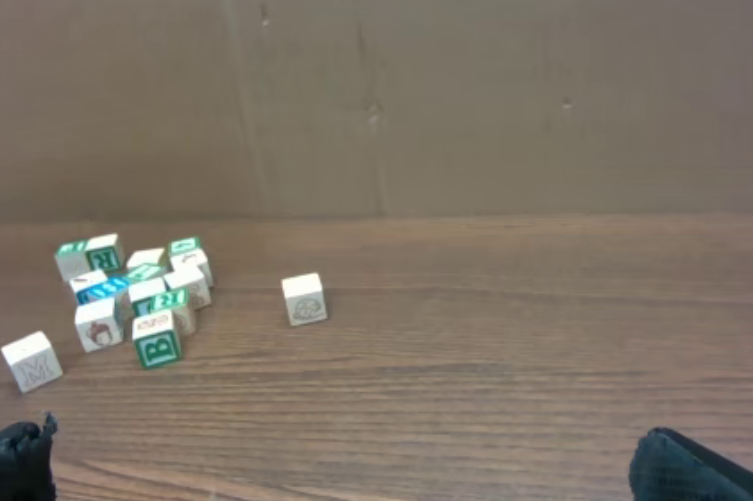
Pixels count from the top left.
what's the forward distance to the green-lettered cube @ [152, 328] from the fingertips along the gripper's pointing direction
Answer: ~0.301 metres.
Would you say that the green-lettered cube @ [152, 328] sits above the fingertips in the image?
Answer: Yes.
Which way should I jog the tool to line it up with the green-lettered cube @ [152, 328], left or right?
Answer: Left.
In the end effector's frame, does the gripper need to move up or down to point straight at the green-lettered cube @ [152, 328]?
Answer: Down.
